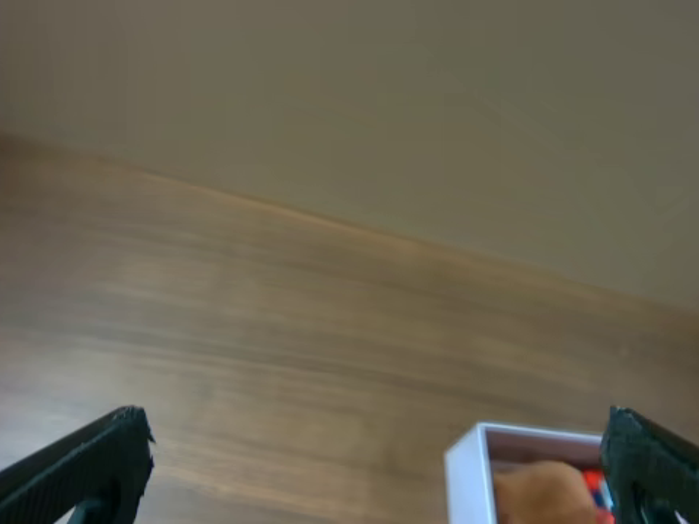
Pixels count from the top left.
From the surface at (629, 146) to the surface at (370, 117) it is 12 inches.
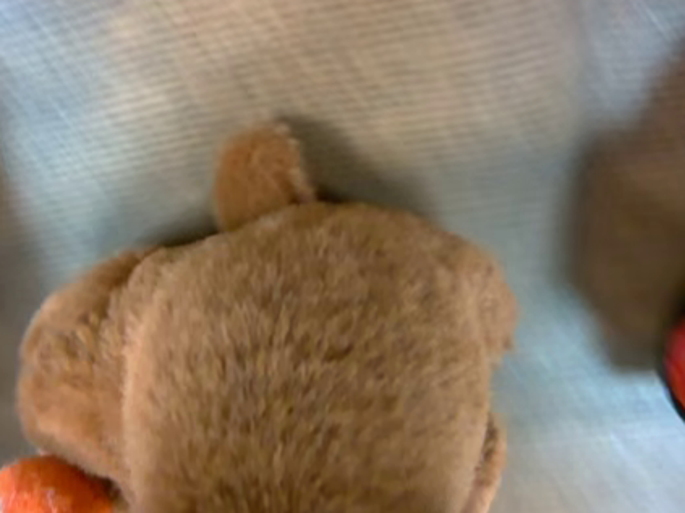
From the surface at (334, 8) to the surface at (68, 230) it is 3 inches.
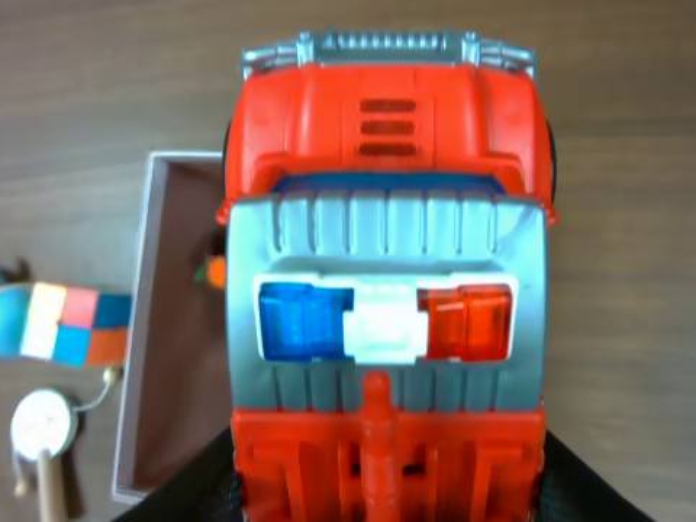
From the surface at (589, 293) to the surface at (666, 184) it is 4 inches.
